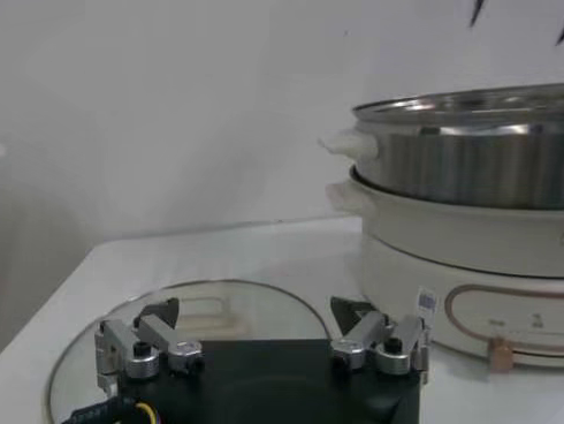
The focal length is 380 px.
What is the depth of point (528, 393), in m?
0.30
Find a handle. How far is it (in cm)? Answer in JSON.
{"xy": [351, 143], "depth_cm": 36.6}
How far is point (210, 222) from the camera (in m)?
0.74
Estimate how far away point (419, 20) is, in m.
0.62
